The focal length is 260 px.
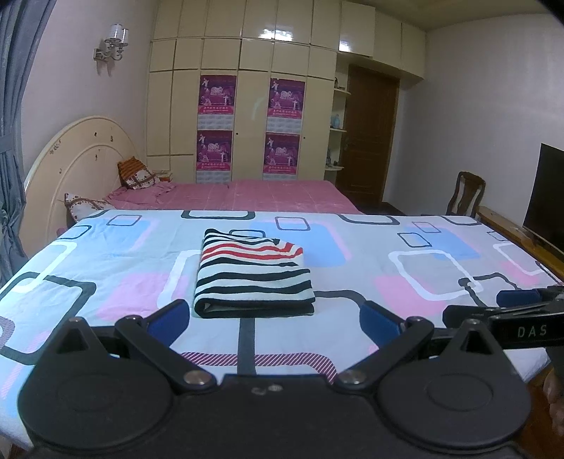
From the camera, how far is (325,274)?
56.0 cm

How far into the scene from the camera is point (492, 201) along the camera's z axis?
6.388ft

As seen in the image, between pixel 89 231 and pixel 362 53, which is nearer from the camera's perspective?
pixel 89 231

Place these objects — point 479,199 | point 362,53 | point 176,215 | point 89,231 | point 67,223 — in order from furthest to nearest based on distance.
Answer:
point 362,53, point 479,199, point 67,223, point 176,215, point 89,231

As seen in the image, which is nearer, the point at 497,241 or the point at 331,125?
the point at 497,241

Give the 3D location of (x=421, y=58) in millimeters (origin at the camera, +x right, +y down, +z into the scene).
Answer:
(2054, -2595, 2643)

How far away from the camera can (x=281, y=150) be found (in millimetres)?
2952

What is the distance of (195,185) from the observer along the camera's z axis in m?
2.330

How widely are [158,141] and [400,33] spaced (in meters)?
3.522

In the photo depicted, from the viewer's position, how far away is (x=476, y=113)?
2002 mm

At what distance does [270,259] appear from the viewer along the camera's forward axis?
0.522m

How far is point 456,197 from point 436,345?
309.9 centimetres

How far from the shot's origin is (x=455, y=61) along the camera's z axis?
2100 mm

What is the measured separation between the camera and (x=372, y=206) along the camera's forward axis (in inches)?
150.51

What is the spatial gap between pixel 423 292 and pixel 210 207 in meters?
1.517

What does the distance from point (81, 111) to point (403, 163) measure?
3.964 meters

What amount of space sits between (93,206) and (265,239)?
1.231m

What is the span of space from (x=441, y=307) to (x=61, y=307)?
0.752 m

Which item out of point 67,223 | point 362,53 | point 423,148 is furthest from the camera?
point 423,148

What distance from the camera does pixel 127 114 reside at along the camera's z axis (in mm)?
1944

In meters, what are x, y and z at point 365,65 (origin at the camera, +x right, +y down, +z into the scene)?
(1.215, -2.436, 2.896)

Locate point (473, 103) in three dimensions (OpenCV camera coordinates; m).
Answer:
(2.201, -1.532, 2.013)

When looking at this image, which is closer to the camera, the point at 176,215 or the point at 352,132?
the point at 176,215
